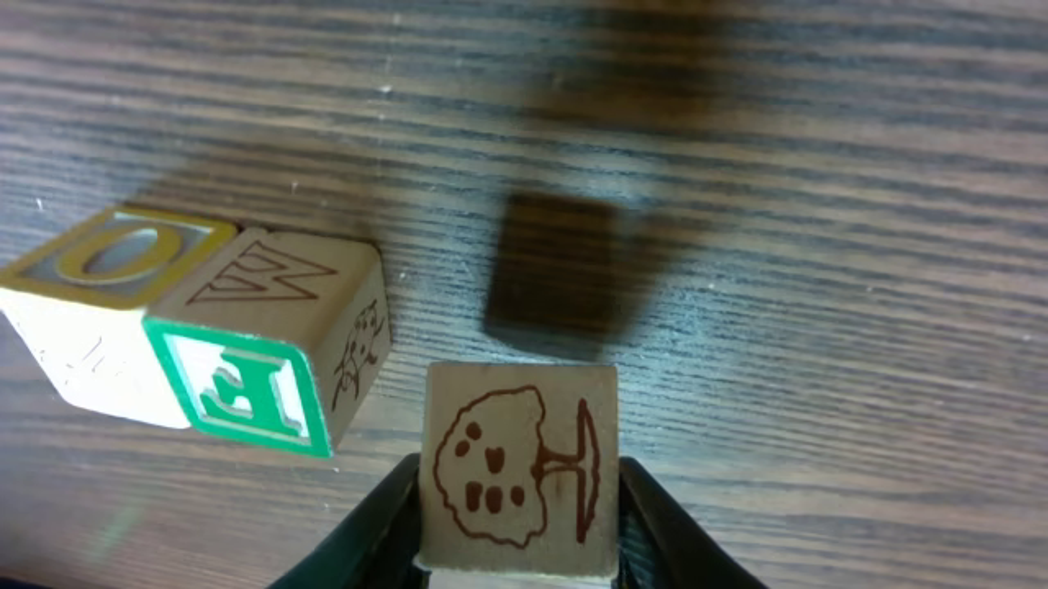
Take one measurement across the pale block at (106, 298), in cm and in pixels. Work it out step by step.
True span ~ 4.0 cm
Edge pixels: (80, 405), (128, 208)
Apparent span = sqrt((128 - 80)**2 + (405 - 208)**2) = 203 px
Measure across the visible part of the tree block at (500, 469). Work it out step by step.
True span ~ 3.0 cm
Edge pixels: (421, 468), (618, 472)
Apparent span = sqrt((618 - 421)**2 + (472 - 468)**2) = 197 px
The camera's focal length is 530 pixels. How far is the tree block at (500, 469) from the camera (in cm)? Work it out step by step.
Distance from the camera = focal length * true span / apparent span = 530 * 3.0 / 197 = 8.1 cm
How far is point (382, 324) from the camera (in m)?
0.112
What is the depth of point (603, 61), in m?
0.077
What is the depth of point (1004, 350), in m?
0.093
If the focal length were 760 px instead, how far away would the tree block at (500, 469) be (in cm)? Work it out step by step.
Distance from the camera = focal length * true span / apparent span = 760 * 3.0 / 197 = 11.6 cm
